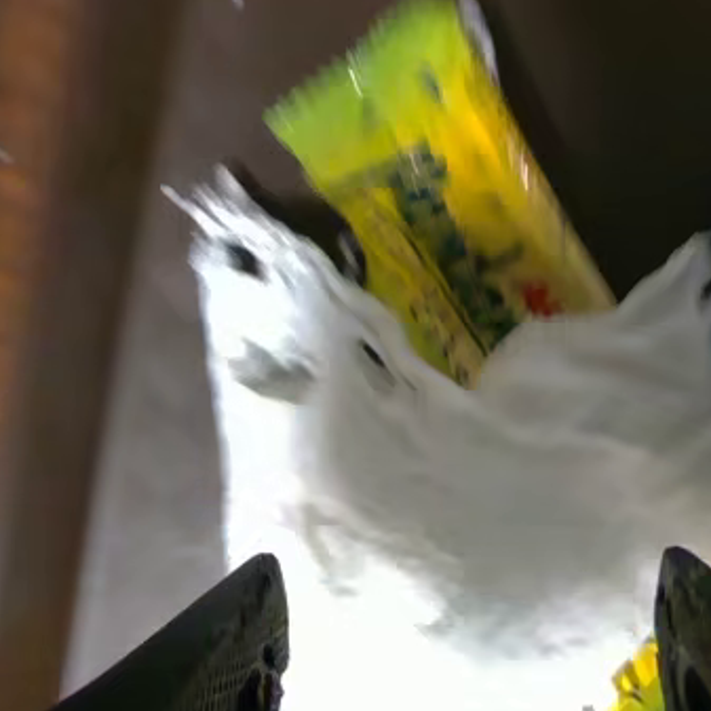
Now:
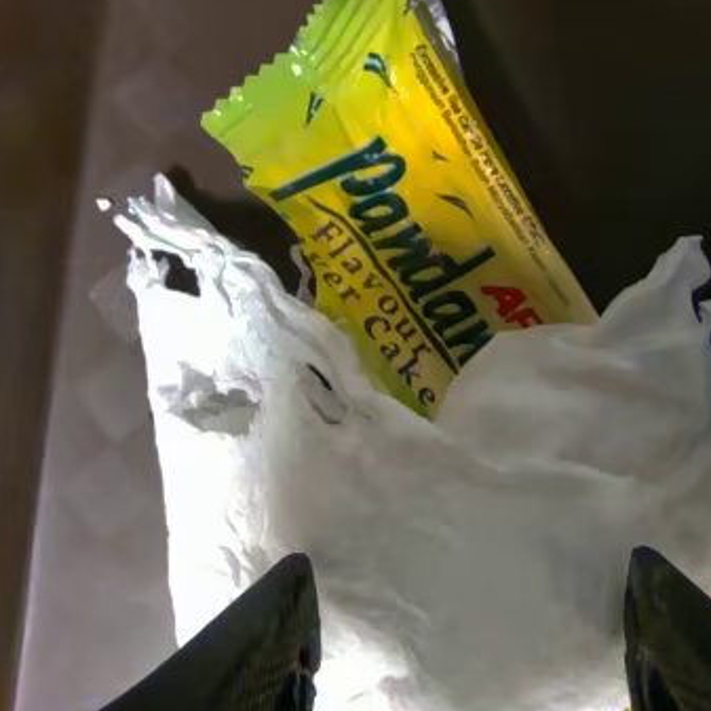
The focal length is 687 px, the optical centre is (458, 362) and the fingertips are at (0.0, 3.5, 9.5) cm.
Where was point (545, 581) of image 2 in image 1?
[566, 537]
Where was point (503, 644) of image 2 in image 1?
[526, 592]
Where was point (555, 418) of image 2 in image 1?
[576, 396]
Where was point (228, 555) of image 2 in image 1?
[283, 509]
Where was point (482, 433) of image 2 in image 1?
[512, 406]
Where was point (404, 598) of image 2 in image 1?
[440, 548]
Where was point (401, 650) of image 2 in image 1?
[434, 595]
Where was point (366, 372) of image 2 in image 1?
[411, 349]
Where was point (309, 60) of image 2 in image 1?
[365, 71]
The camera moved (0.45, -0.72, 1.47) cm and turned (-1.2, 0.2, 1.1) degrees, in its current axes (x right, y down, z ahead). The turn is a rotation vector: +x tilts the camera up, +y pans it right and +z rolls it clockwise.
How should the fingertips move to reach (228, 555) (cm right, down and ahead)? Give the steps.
Same point in image 1: (283, 509)
Lens distortion: small
With the camera's turn undone = (283, 509) rotated by (1.2, -0.2, -1.1) degrees = (284, 497)
Parallax in y = 497 - 555 = -58 px
Pixels from centre = 497 - 362 = 135 px
Depth = (focal length × move down - pixels from centre × move ahead) / parallax = (687 × (-0.72) - 135 × 1.47) / (-58) = (-494.64 - 198.45) / (-58) = -693.09 / (-58) = 11.9 cm
Right of the camera = (x - centre x) × depth / focal length = (228 - 458) × 11.9 / 687 = -4.0 cm
Down from the camera = (y - centre y) × depth / focal length = (555 - 362) × 11.9 / 687 = 3.3 cm
From the fingertips = (right, down, depth) - fingertips = (-4.0, 3.3, 11.9) - (0.0, 3.5, 9.5) = (-4.0, -0.2, 2.4) cm
Would closing now pinch that exact spot? no
